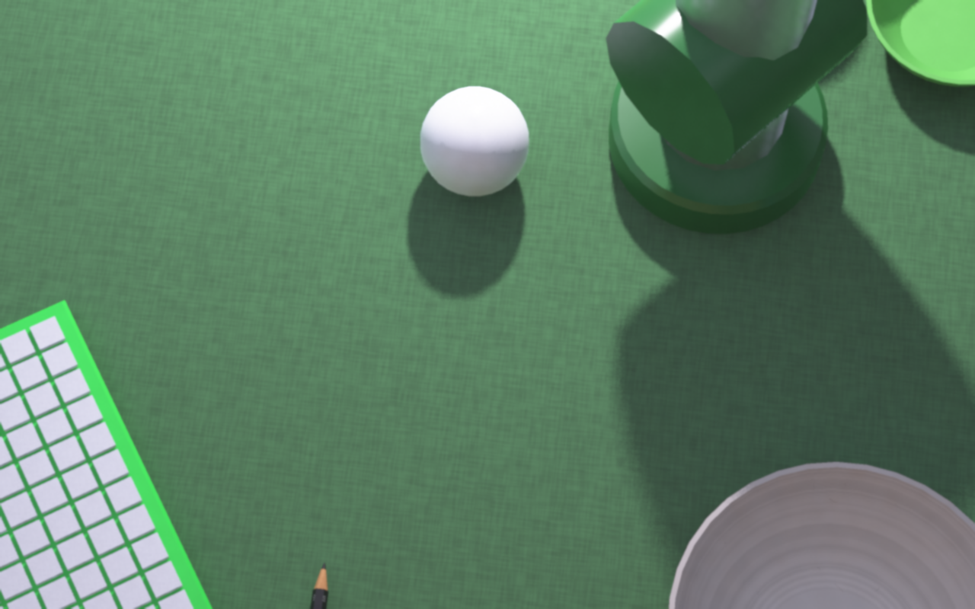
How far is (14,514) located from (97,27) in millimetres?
338

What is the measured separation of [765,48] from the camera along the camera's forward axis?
1.16 metres

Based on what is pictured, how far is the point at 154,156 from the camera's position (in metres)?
1.33

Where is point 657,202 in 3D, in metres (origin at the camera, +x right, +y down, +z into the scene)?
(0.104, -0.062, 1.291)

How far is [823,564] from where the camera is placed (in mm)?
1212

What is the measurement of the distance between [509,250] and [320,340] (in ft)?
0.43

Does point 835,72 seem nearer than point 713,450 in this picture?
No

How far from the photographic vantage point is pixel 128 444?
1.23 metres

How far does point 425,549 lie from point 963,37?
48.4 centimetres

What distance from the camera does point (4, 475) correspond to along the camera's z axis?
1222mm

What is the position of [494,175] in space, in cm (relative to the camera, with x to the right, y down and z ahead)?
(0.4, -7.8, 127.2)

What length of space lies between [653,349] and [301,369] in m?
0.21

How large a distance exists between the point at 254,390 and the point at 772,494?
0.31 metres

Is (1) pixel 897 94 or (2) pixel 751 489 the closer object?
(2) pixel 751 489

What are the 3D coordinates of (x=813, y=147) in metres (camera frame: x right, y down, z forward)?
(0.199, -0.096, 1.292)

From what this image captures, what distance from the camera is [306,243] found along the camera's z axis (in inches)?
51.28

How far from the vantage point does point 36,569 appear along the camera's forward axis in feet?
3.93

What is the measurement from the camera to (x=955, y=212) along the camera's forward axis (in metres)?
1.31

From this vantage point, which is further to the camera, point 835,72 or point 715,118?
point 835,72

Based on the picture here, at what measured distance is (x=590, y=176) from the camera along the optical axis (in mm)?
1322

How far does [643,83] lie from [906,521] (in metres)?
0.29
